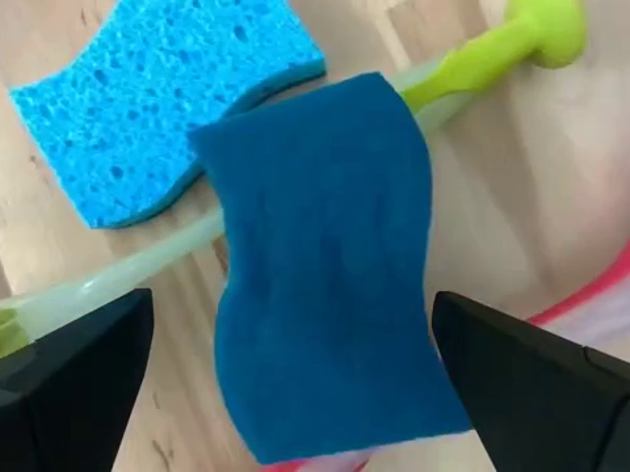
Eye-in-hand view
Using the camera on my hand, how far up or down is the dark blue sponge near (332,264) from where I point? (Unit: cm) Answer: 0.8 centimetres up.
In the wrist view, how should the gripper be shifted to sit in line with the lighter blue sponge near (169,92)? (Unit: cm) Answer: 4.3 centimetres left; 5.3 centimetres up.
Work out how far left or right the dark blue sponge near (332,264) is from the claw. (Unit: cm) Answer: 0.9 centimetres right.
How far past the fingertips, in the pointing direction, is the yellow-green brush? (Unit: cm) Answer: 4.6 centimetres.
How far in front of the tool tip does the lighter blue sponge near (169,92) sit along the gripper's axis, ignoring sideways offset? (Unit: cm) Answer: 6.1 centimetres.
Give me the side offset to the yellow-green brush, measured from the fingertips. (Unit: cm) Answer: 5.4 centimetres left.
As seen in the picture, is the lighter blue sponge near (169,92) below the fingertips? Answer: No.
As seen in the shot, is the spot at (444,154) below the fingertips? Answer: No.
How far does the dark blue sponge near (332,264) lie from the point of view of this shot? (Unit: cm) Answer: 11.9 centimetres.
